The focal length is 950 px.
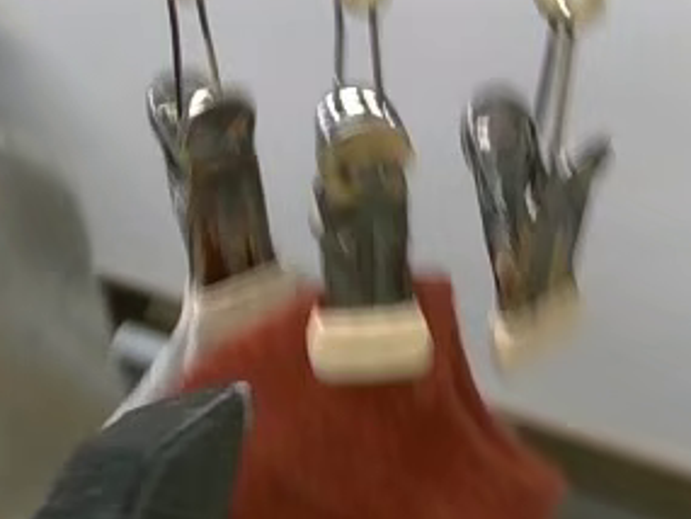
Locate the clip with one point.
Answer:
[524,202]

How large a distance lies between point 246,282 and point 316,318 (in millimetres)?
21

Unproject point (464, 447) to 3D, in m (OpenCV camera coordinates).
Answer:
(0.029, 0.045, 0.224)

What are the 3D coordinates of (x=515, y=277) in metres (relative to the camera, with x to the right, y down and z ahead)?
(0.035, 0.004, 0.192)

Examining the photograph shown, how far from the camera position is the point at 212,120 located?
19.8 centimetres

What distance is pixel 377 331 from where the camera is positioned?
19.8 cm

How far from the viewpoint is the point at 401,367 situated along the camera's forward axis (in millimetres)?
201

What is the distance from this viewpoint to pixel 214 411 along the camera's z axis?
0.308ft

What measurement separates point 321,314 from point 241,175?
3.4cm

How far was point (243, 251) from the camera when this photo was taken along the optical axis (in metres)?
0.21

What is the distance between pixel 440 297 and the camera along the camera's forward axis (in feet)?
0.70

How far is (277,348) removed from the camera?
0.20m

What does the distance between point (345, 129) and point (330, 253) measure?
2.7cm

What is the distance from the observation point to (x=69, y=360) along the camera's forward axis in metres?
0.33
